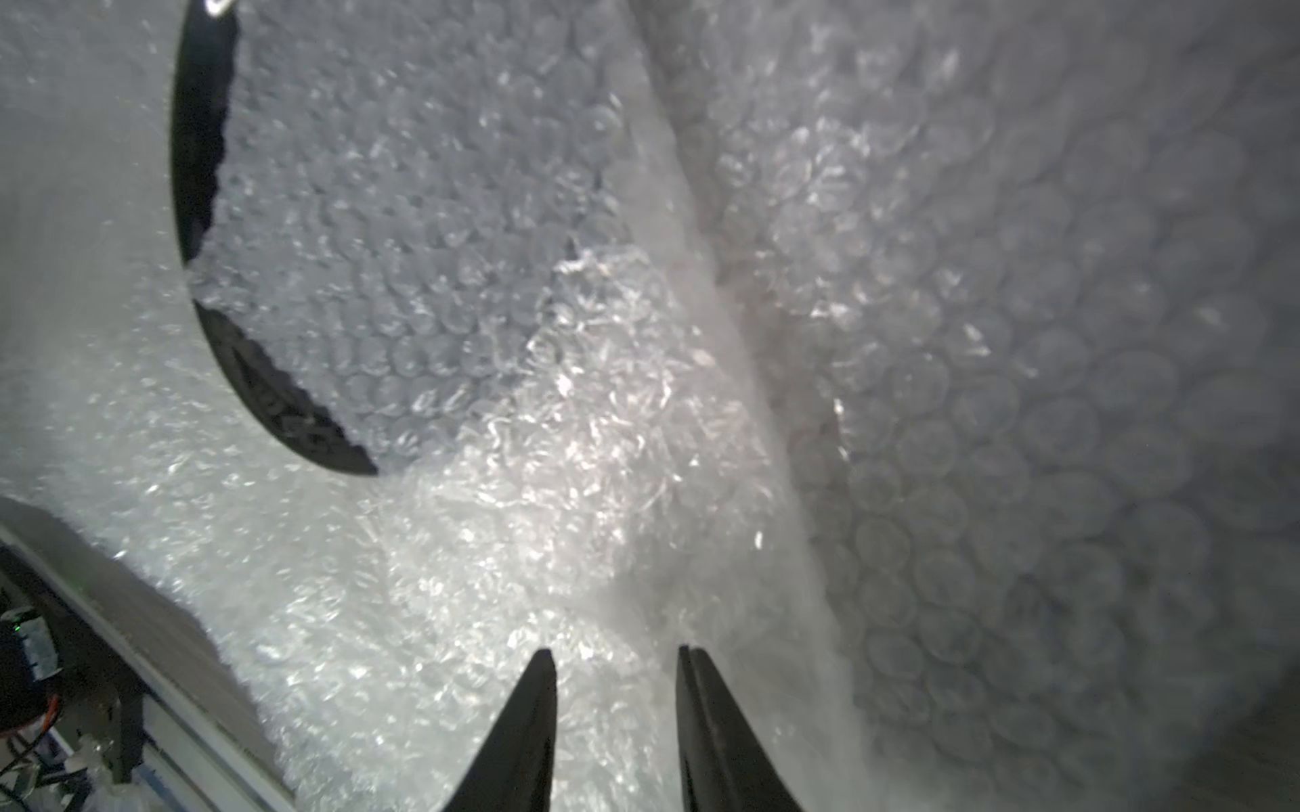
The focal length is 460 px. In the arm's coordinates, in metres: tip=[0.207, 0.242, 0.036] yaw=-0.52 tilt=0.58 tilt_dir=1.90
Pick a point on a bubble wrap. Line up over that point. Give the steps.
Bubble wrap: pixel (986, 353)
Spot straight below the gripper: (664, 631)
Offset right in the image ≈ 0.058 m
Offset up in the image ≈ 0.061 m
Image right, in the arm's axes = (cos(yaw), sin(yaw)) = (cos(-0.52), sin(-0.52)) = (0.868, -0.497)
Image up, in the arm's axes = (-sin(yaw), cos(yaw)) = (0.497, 0.868)
Move = offset right × image right + offset up × image up = 0.058 × (0.868, -0.497) + 0.061 × (0.497, 0.868) = (0.081, 0.024) m
New position = tip + move = (0.207, 0.242) + (0.081, 0.024) = (0.288, 0.266) m
Length of the move = √(0.081² + 0.024²) = 0.084 m
Already lined up (within 0.02 m)? 0.084 ≥ 0.02, so no
